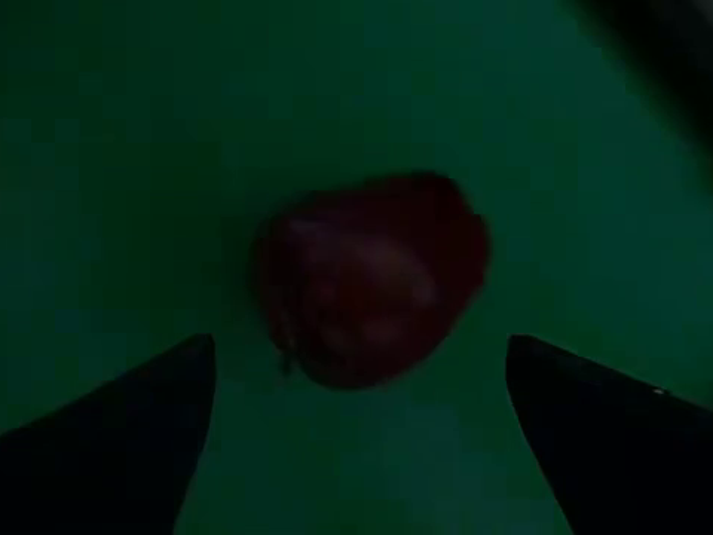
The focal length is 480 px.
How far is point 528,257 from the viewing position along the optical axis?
0.769ft

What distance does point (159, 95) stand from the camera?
0.579 ft

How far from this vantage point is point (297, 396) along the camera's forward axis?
0.202 meters

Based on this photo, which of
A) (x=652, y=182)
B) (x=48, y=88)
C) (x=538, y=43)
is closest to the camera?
(x=48, y=88)

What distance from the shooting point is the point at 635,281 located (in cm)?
25.6

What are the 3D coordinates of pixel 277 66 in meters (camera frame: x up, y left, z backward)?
(0.080, 0.032, -0.190)

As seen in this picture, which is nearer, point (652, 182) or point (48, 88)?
point (48, 88)

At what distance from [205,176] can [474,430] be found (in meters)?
0.167

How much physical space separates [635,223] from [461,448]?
143 mm

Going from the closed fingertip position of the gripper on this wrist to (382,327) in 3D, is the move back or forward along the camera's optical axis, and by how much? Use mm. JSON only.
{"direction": "forward", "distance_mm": 63}

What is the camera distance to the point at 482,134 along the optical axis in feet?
0.728

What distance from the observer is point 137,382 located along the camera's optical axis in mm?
75

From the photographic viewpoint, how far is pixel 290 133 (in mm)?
194

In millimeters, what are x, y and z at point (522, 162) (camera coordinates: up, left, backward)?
(49, -76, -230)

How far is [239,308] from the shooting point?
192 millimetres

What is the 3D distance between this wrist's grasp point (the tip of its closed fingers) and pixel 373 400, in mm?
111

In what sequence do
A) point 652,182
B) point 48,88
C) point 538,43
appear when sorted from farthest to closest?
point 652,182, point 538,43, point 48,88

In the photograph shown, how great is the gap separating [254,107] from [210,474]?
0.491ft

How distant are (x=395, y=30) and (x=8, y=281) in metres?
0.182

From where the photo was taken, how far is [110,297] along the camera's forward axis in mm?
176

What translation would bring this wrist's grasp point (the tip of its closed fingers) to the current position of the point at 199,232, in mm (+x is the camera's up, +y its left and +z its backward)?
(33, 64, -75)

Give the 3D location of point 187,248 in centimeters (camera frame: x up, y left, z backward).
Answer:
(0.7, 6.6, -18.4)

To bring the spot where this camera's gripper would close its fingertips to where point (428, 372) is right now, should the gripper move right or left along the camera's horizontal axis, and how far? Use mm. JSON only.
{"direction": "right", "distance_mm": 30}

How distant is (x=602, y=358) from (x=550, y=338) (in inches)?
1.35

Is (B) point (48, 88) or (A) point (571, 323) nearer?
(B) point (48, 88)

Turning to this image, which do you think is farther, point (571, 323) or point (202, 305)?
point (571, 323)

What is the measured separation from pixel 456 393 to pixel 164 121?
0.565 ft
